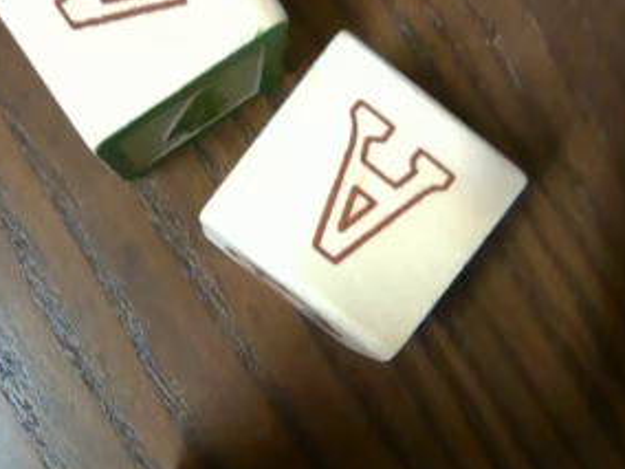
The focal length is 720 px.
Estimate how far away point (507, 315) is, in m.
0.119
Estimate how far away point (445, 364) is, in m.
0.120
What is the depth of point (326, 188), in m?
0.087
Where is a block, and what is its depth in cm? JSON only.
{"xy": [357, 208], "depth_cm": 8.7}
